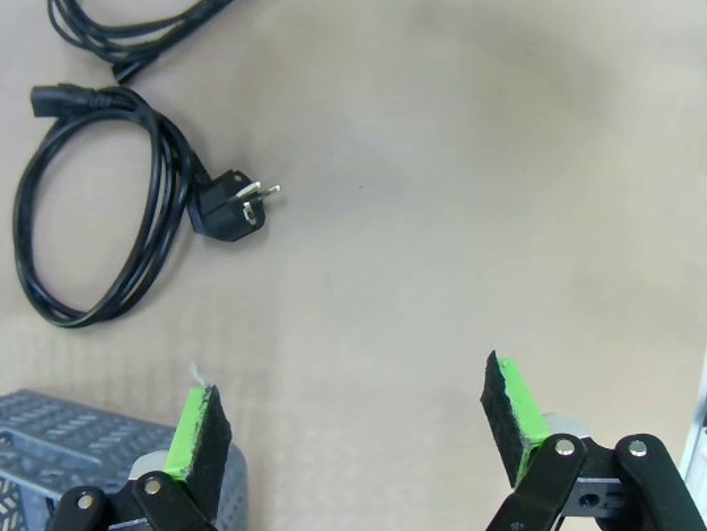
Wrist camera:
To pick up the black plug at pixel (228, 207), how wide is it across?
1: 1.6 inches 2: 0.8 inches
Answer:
1
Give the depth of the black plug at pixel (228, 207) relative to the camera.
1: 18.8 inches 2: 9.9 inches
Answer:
2
